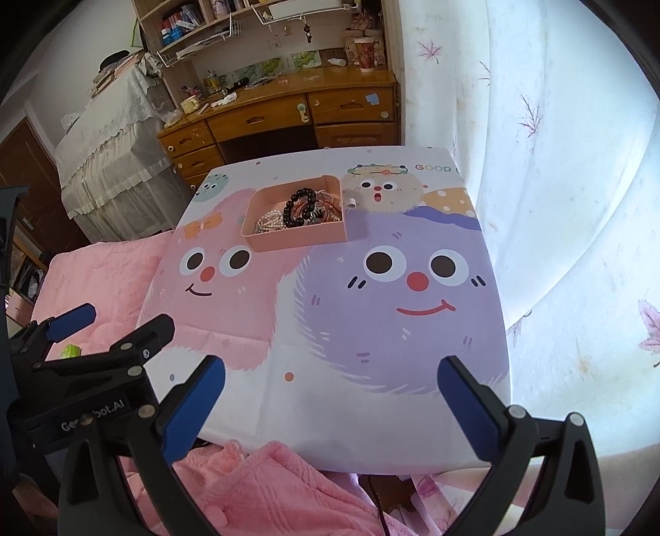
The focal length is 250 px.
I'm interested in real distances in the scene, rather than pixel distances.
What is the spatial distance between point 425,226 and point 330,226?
167 millimetres

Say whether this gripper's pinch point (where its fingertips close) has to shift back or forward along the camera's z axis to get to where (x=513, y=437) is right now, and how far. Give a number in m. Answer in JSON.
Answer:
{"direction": "back", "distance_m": 0.078}

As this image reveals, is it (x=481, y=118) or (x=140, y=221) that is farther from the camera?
(x=140, y=221)

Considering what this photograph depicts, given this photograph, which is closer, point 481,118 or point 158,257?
point 481,118

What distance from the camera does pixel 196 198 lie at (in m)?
0.580

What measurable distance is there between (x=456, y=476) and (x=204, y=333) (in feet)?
1.394

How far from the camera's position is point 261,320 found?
37.0 centimetres

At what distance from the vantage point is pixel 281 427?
0.941ft

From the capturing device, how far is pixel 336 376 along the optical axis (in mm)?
311

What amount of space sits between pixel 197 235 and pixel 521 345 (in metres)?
0.622

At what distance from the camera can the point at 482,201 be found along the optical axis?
1.180ft

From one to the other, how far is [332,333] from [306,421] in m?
0.126

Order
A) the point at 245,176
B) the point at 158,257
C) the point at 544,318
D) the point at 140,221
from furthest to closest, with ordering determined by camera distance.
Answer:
the point at 140,221 → the point at 158,257 → the point at 245,176 → the point at 544,318

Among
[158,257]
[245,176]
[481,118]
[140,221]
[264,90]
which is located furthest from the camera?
[140,221]

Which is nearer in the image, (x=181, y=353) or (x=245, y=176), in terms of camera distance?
(x=181, y=353)

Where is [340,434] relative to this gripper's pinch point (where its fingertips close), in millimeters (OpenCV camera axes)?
(10, 150, 144)

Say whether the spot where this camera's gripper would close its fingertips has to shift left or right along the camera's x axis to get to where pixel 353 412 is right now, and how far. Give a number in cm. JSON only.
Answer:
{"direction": "right", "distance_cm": 2.6}

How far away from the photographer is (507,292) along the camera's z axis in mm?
300

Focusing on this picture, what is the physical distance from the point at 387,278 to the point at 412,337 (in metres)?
0.096

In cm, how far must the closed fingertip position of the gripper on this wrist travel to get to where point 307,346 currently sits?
21.7

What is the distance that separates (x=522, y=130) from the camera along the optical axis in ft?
0.601

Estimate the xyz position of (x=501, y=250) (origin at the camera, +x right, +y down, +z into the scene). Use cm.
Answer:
(25.5, -5.1, 31.4)

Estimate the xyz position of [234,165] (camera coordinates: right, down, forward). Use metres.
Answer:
(-0.275, -0.338, 0.625)

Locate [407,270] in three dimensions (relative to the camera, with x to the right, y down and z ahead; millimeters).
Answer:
(115, -20, 371)

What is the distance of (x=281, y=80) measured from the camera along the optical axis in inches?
35.84

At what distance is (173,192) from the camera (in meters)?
1.251

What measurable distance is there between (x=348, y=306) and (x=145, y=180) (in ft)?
4.645
